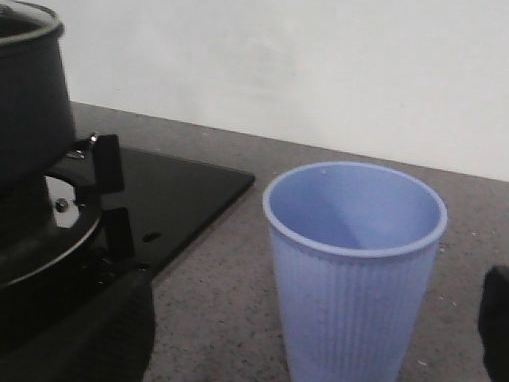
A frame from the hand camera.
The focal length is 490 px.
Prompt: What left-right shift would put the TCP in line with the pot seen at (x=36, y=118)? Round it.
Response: left 7 inches

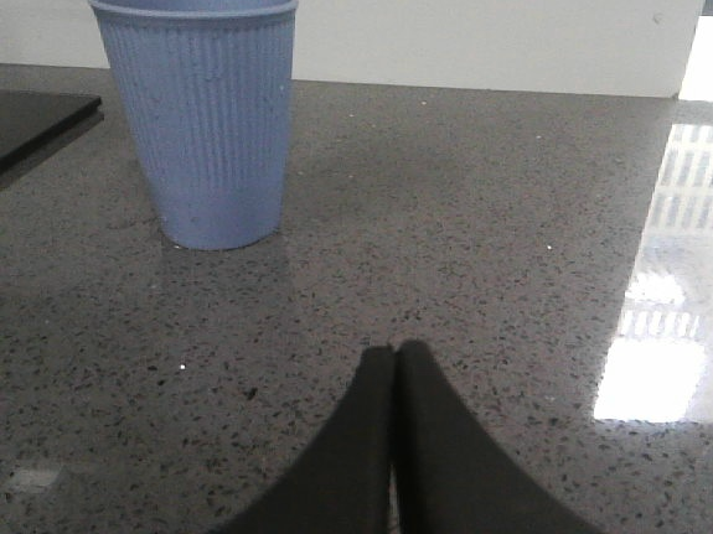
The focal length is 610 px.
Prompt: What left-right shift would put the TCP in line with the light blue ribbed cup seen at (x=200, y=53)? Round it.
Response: left 3 inches

